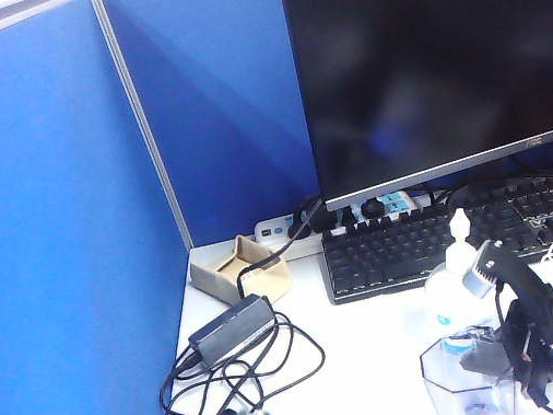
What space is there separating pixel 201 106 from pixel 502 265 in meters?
0.502

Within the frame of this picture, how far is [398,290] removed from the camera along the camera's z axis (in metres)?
0.684

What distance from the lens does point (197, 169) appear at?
823 mm

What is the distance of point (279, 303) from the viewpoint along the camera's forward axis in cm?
72.5

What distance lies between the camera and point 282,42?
2.411 ft

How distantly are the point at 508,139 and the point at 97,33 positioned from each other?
1.862 ft

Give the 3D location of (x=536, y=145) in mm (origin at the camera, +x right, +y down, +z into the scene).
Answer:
(370, -89, 695)

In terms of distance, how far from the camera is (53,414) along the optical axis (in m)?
0.354

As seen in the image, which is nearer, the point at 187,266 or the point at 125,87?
the point at 125,87

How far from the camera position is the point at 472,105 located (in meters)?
0.645

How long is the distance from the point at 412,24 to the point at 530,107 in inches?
8.66

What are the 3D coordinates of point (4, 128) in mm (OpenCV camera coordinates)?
(-199, -57, 378)

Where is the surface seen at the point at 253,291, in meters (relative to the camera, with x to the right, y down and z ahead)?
(-0.034, 0.122, 0.717)

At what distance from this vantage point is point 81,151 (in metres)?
0.515

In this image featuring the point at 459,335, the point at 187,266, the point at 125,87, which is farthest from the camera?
the point at 187,266

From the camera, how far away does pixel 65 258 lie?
42.9 centimetres

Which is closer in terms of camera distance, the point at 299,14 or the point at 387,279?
the point at 299,14

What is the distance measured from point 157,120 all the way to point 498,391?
0.594 m

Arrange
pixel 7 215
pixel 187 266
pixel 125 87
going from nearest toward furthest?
pixel 7 215
pixel 125 87
pixel 187 266

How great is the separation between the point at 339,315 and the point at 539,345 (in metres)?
0.291

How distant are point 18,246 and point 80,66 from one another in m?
0.282

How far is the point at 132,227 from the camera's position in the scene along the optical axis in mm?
625

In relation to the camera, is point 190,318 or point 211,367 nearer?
point 211,367
